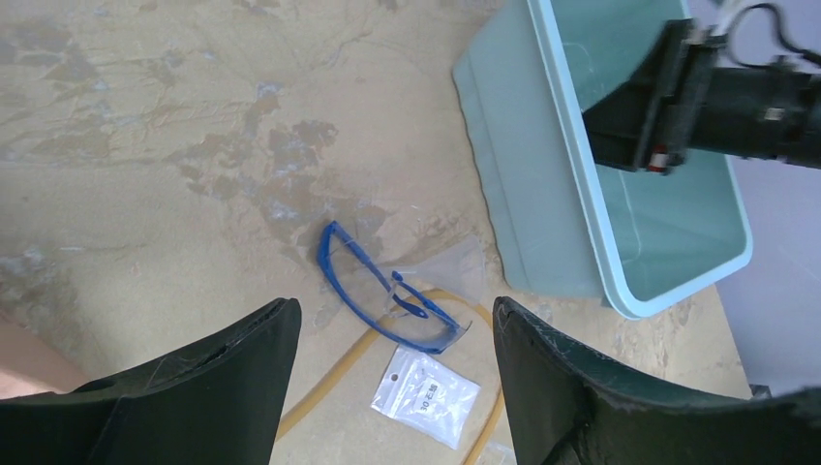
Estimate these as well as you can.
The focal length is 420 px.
- required lateral move for the tan rubber tube: right
- fingertip proximity the small packet or the teal bin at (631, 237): small packet
- forward gap from fingertips along the tool axis to the tan rubber tube (m): 0.138
